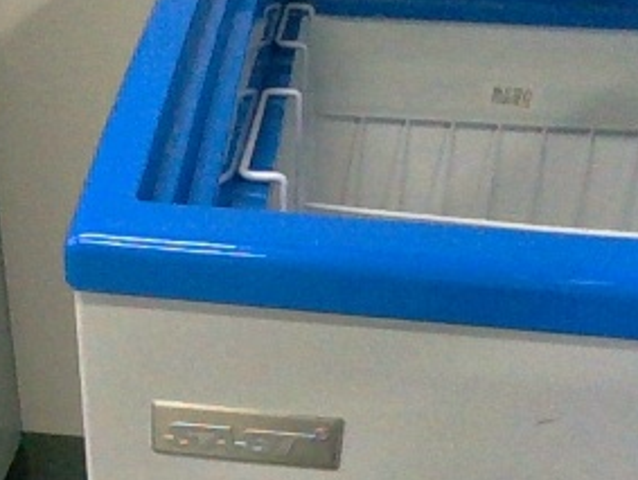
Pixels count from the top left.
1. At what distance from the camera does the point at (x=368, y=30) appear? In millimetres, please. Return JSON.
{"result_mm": 787}
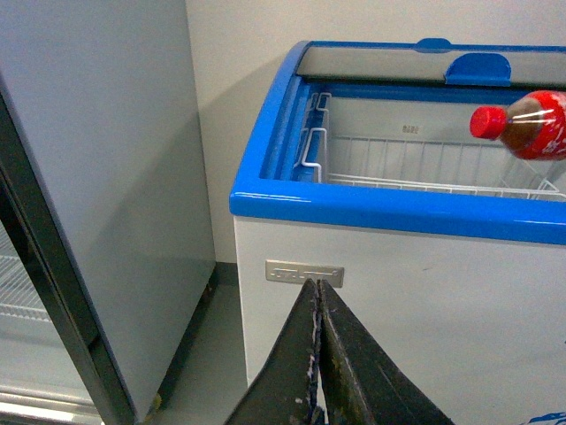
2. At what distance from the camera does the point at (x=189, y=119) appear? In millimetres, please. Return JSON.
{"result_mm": 859}
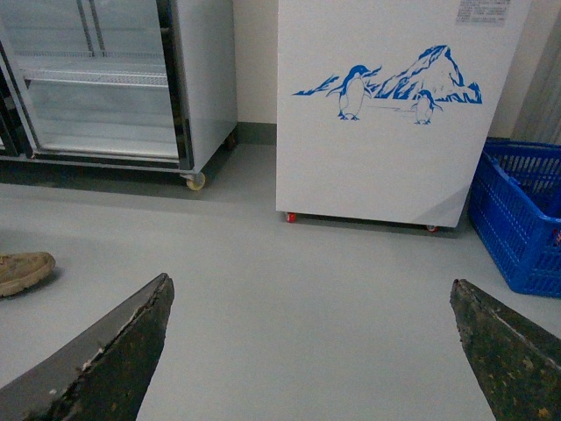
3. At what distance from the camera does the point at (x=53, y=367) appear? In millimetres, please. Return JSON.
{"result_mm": 64}
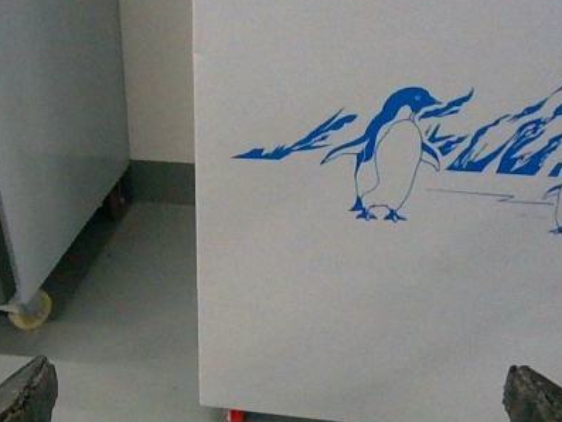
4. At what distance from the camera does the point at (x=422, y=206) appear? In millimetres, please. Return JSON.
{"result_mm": 532}
